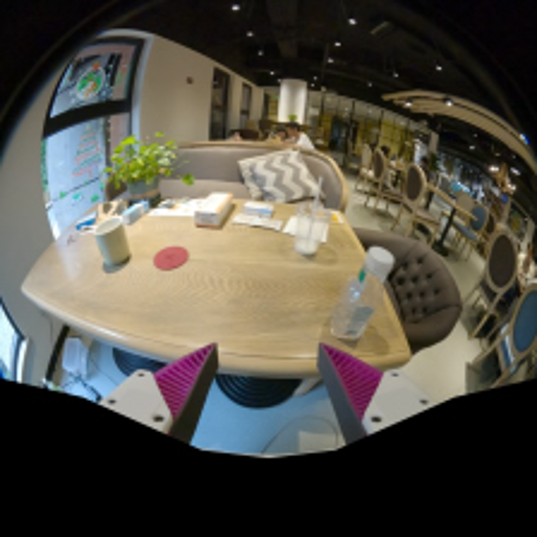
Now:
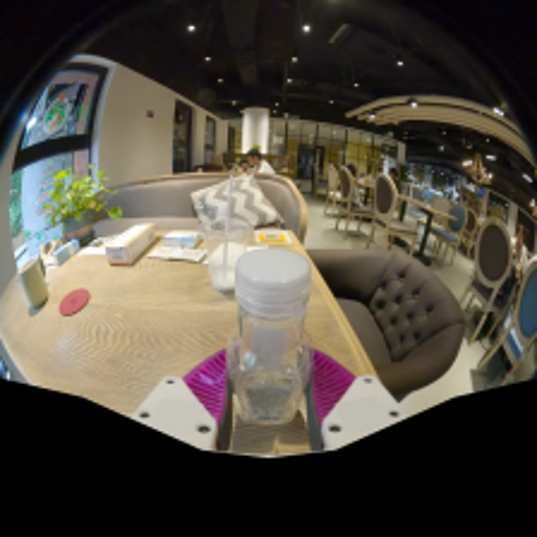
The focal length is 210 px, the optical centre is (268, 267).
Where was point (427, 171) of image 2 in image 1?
[457, 164]
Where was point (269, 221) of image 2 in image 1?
[312, 195]
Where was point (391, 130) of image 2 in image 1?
[426, 119]
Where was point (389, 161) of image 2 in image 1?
[421, 147]
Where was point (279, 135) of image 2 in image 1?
[315, 107]
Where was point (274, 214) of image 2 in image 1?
[317, 189]
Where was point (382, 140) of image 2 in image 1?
[416, 126]
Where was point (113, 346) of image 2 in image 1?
[232, 290]
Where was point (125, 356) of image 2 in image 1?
[246, 296]
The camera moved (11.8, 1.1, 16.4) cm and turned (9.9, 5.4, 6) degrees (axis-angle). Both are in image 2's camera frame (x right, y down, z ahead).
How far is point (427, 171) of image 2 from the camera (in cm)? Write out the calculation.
Match in image 1: (457, 164)
Lens distortion: too large to triangulate
Depth by eye: about 417.9 cm
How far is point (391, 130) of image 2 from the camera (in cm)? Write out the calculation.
Match in image 1: (426, 119)
Lens distortion: too large to triangulate
Depth by eye: about 442.1 cm
